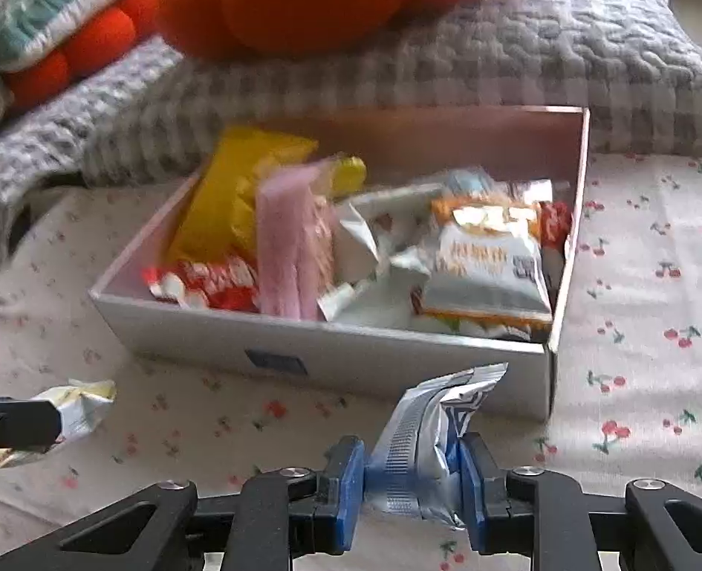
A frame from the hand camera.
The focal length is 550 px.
**Is the distance from the camera to point (117, 98) greater than the distance to point (451, 205)?
Options: Yes | No**
Yes

**quick q: point (496, 39) farther from cam than point (660, 388)?
Options: Yes | No**
Yes

**Is the camera closer to point (562, 76) than to point (214, 399)?
Options: Yes | No**
No

